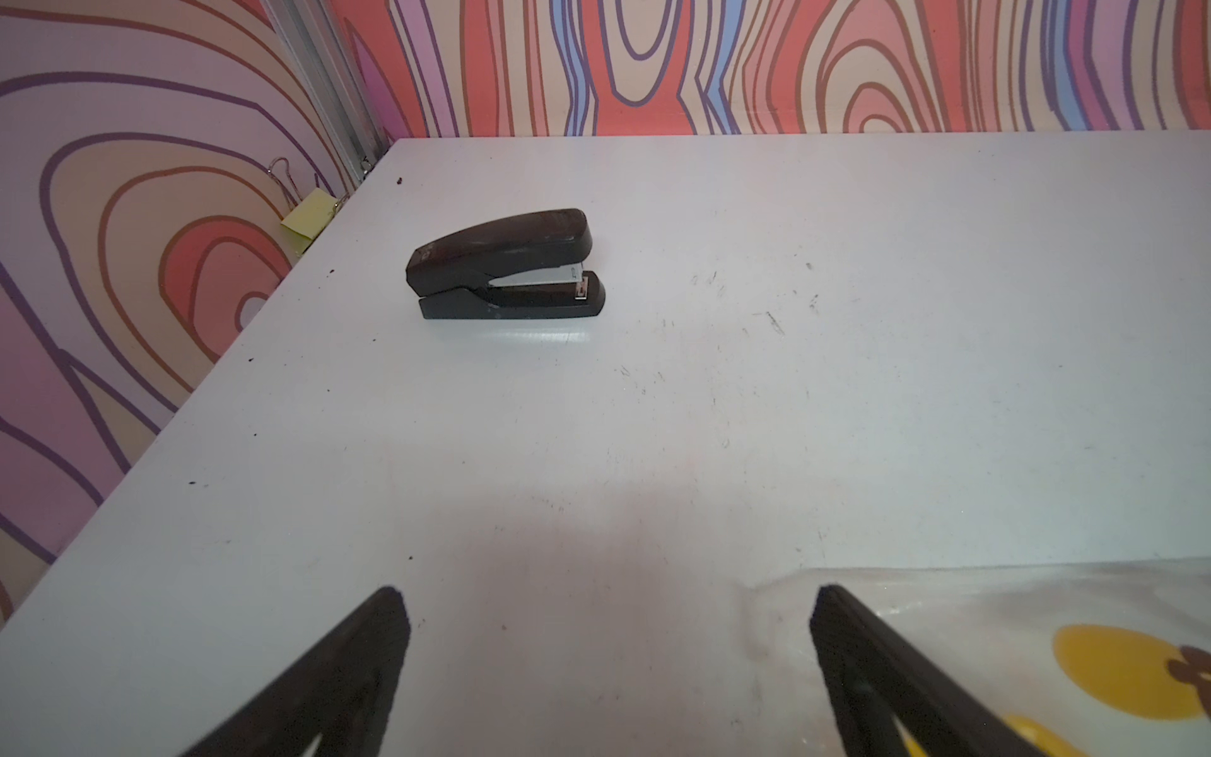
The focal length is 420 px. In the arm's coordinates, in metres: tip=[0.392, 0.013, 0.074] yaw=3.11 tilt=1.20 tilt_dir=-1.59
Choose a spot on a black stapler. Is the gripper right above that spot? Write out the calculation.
Black stapler: at (504, 267)
Spot straight below the gripper: (613, 664)
Offset right in the image: about -0.051 m
Offset up in the image: about 0.152 m
Image right, in the arm's axes = (cos(yaw), sin(yaw)) = (cos(3.11), sin(3.11)) = (-1.000, 0.032)
Image up, in the arm's axes = (-sin(yaw), cos(yaw)) = (-0.032, -1.000)
Move = offset right * image right + offset up * image up = -0.051 * (-1.000, 0.032) + 0.152 * (-0.032, -1.000) = (0.046, -0.154) m
New position = tip + move = (0.392, 0.013) + (0.046, -0.154) = (0.438, -0.141) m
Length of the move = sqrt(0.046^2 + (-0.154)^2) = 0.161 m
Lined up (within 0.02 m)? 0.161 >= 0.02, so no
